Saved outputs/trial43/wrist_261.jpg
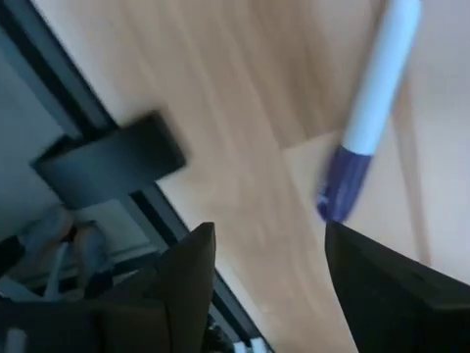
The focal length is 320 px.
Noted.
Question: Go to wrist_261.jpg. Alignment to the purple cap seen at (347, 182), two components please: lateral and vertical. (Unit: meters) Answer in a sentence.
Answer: Correction is 0.030 m right and 0.011 m up.

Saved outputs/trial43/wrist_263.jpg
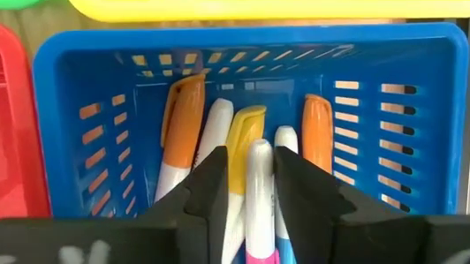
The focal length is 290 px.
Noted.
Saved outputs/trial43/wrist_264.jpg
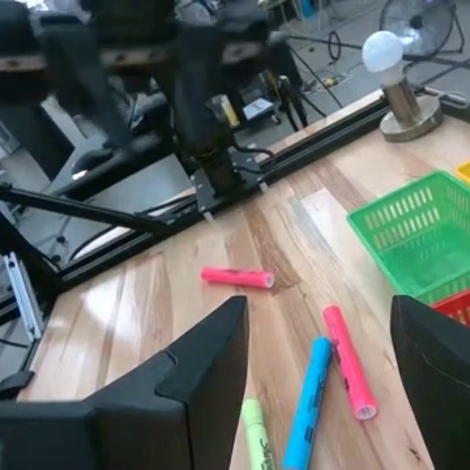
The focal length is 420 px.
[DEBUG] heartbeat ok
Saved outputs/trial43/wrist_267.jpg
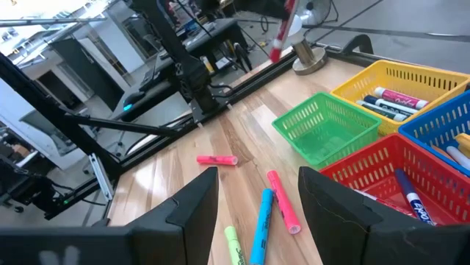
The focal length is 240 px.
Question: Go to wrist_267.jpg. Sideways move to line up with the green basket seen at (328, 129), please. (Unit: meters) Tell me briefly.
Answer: About 0.160 m right.

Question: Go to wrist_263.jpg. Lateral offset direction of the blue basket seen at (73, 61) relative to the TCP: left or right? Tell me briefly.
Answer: From what I can see, left.

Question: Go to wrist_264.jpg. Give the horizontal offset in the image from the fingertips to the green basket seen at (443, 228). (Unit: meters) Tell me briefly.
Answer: Probably 0.163 m right.

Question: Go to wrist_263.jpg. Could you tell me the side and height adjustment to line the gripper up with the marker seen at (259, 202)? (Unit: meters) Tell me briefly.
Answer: Just 0.003 m right and 0.016 m down.

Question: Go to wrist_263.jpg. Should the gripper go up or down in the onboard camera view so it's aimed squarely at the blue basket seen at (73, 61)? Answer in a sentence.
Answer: I'd say up.

